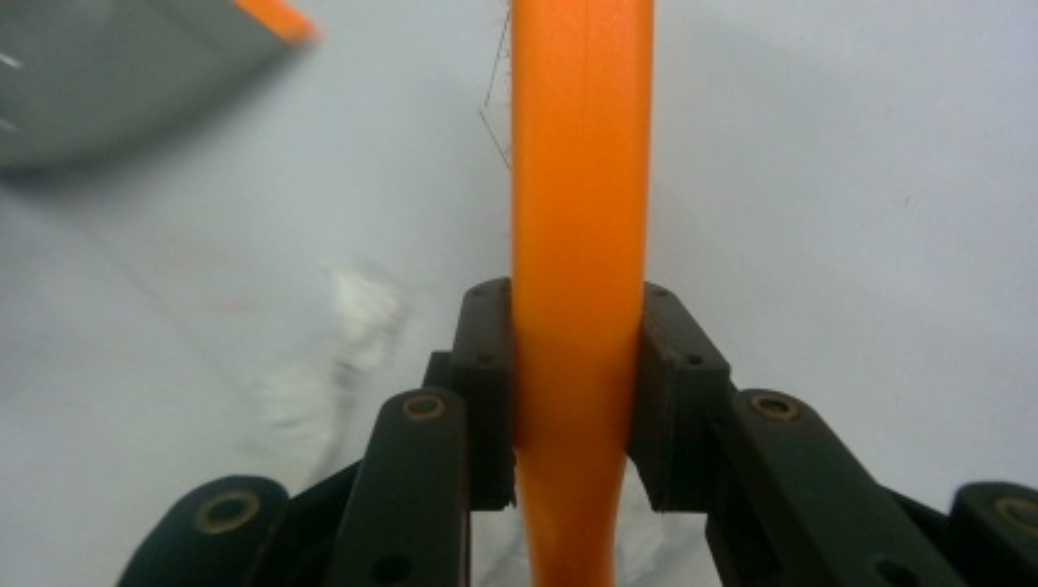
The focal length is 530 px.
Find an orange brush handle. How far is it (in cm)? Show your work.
Position in the image: (581, 40)
Endpoints: (515, 293), (640, 293)
Size in pixels = 640 − 515 = 125 px
Physical size ≈ 2.0 cm
Depth = focal length × physical size ÷ size in pixels = 530 × 2.0 ÷ 125 = 8.5 cm
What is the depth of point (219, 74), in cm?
24.7
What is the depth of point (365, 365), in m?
0.196
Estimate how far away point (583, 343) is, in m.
0.087
